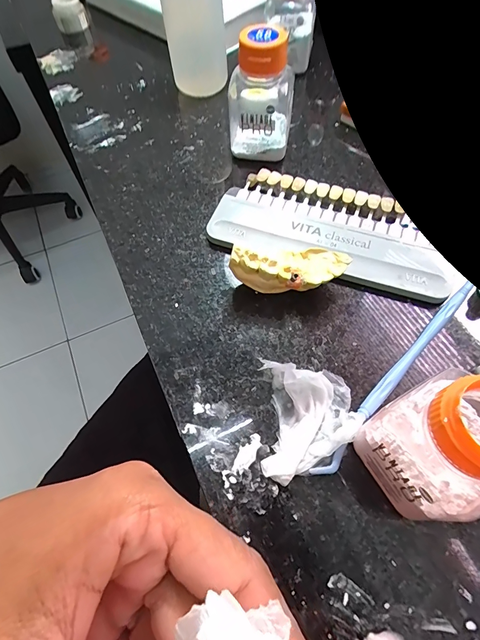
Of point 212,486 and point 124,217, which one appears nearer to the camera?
point 212,486

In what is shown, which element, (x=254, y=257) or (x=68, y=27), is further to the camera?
(x=68, y=27)

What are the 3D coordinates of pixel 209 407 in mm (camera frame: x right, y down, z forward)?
(-15, 43, 170)

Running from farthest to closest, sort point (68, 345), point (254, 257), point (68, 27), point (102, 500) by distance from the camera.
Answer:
point (68, 345) → point (68, 27) → point (254, 257) → point (102, 500)

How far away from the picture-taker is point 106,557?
0.10 meters

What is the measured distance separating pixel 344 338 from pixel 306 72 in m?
0.27

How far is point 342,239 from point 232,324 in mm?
87

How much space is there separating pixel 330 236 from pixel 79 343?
3.390 ft

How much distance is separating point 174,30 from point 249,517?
33.3 cm

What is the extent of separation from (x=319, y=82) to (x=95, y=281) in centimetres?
100.7

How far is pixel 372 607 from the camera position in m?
0.13

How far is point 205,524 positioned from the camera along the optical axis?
106 mm

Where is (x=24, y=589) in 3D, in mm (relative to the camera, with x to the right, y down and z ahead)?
(-55, 68, 88)

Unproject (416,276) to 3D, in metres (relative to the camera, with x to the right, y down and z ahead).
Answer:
(0.101, -0.025, 0.197)

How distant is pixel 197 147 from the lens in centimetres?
26.8

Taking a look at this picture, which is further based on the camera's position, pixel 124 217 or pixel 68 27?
pixel 68 27

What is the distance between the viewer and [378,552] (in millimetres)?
140

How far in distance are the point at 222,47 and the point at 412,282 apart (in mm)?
249

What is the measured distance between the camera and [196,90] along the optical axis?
0.31 meters

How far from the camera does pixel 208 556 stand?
0.326ft

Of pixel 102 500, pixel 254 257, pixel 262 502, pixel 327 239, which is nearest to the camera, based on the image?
pixel 102 500

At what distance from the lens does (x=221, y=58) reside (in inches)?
11.51

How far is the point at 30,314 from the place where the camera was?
1.18 m
